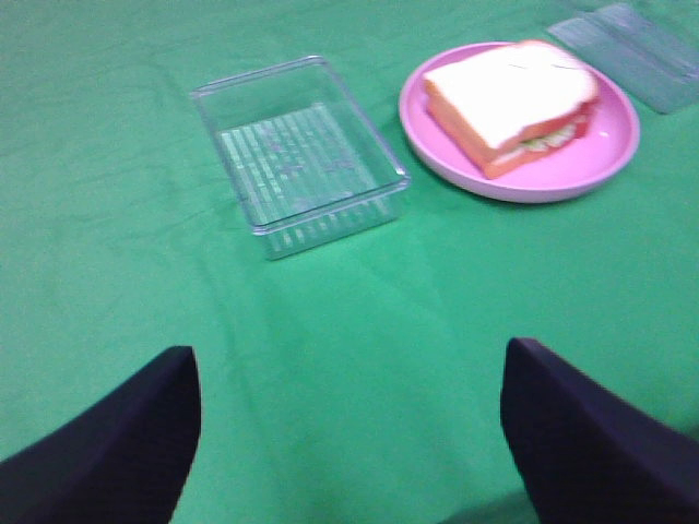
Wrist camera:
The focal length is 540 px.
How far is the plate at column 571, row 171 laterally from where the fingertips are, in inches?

right: 8.1 inches

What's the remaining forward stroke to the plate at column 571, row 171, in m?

about 0.369 metres

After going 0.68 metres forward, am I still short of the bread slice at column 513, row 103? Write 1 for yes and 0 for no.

0

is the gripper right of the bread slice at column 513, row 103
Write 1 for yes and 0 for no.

0

